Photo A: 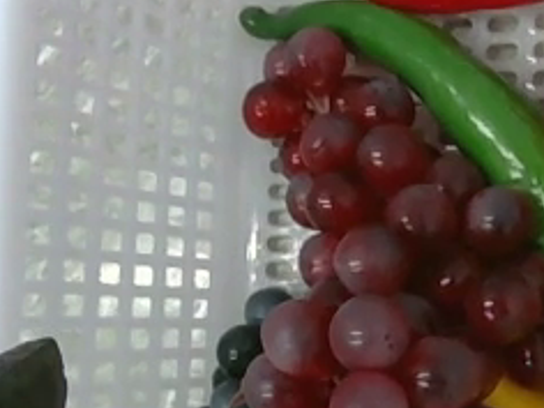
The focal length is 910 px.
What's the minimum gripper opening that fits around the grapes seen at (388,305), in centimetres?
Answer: approx. 2.2 cm
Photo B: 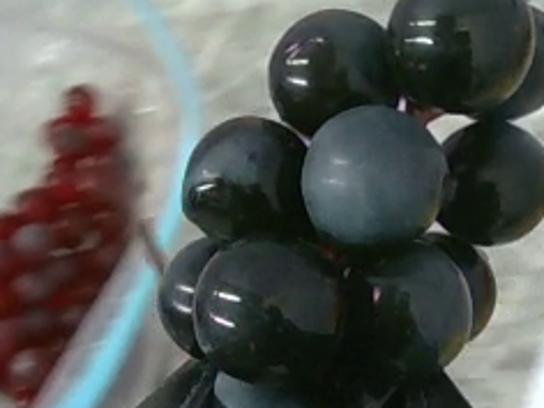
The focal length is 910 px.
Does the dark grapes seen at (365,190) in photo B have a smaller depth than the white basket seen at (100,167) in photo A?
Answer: yep
